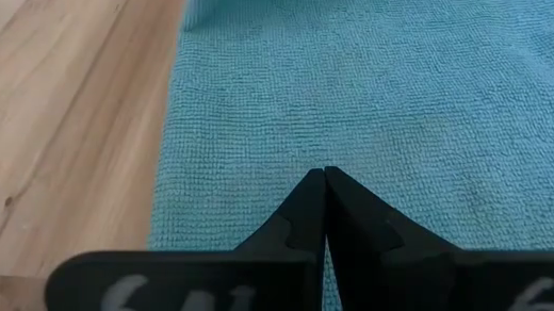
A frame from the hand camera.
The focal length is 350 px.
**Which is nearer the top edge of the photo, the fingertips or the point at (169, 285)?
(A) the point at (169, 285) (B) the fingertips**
B

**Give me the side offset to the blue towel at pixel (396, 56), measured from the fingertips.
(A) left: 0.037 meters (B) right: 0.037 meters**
B

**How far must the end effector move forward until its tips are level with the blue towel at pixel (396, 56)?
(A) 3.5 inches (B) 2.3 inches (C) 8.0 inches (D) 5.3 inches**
B

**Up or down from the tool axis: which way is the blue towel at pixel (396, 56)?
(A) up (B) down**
A

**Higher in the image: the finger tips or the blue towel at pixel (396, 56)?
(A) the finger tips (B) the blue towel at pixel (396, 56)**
B

